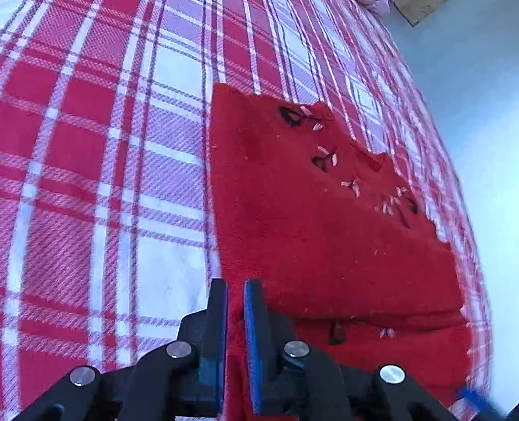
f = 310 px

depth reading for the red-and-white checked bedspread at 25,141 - 5.2 in
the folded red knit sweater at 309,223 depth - 9.3 in
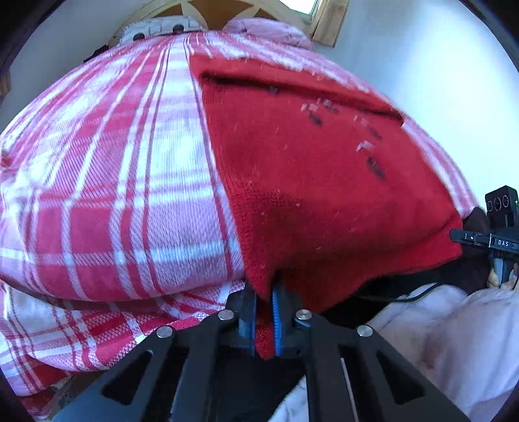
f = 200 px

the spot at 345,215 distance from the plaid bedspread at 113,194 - 6.4 in
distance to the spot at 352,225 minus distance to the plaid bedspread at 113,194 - 1.2 in
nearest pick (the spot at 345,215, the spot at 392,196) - the spot at 345,215
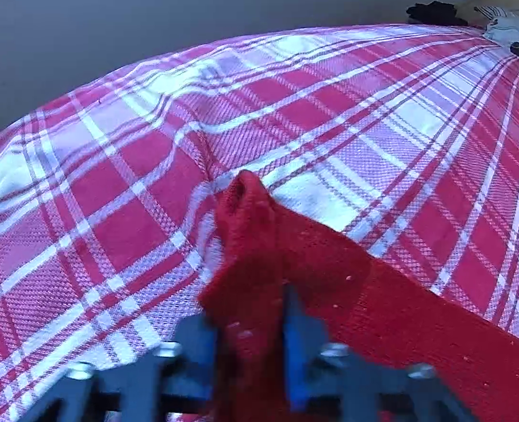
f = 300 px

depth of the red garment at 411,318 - 4.6 in
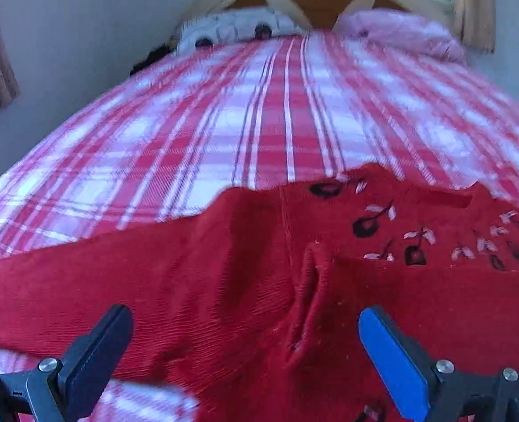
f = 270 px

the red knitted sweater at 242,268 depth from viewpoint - 7.1 in
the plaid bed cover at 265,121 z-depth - 14.3 in
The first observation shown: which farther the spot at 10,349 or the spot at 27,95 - the spot at 27,95
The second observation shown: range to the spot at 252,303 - 3.4 in
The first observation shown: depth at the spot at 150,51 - 8.4 in
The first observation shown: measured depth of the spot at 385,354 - 10.0 in
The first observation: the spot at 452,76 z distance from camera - 66.3 in
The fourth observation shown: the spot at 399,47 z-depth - 34.7 in
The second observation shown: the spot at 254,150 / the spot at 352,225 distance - 3.8 in
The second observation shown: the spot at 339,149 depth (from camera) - 7.5 in
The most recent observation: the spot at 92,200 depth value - 10.5 in
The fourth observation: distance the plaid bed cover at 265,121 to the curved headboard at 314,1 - 54.1 in
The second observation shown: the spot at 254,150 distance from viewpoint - 6.0 in
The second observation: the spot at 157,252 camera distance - 4.0 in
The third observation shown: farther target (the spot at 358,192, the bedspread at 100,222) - the spot at 358,192
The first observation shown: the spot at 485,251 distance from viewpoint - 52.4 in
